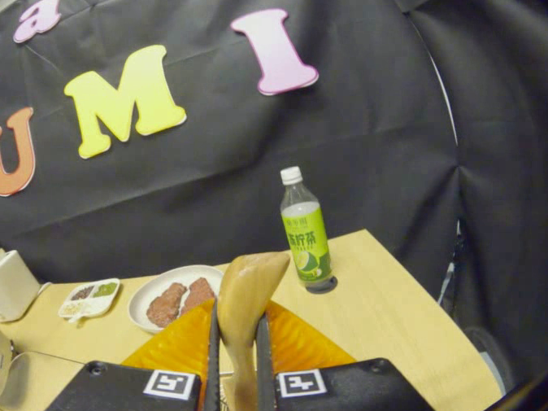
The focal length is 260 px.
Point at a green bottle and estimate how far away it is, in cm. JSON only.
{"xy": [306, 234], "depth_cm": 38.5}
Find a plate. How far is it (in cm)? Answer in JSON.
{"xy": [143, 301], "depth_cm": 47.0}
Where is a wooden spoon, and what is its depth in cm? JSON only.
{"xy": [249, 291], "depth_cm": 11.0}
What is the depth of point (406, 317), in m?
0.266
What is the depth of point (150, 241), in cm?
75.4
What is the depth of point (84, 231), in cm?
72.1
